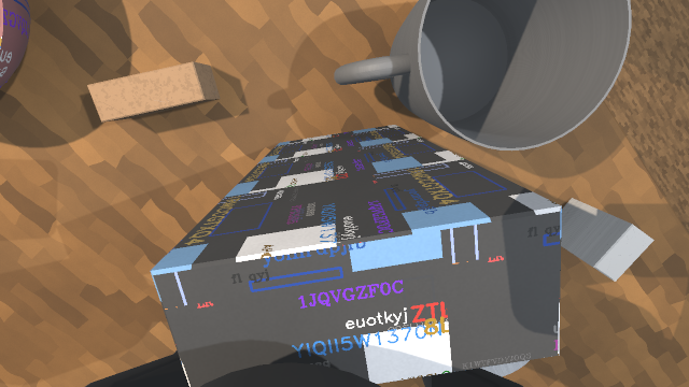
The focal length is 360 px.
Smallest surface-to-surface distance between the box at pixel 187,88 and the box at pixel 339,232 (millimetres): 53
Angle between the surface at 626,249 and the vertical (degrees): 90
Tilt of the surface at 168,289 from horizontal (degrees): 0
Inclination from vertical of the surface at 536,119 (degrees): 2
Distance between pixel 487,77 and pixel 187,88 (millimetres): 208
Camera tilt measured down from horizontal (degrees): 74
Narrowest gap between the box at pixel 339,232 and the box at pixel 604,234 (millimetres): 135
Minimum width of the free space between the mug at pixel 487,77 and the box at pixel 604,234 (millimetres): 108
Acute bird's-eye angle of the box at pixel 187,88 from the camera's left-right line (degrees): 12
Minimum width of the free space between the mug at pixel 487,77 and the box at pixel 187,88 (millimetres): 87
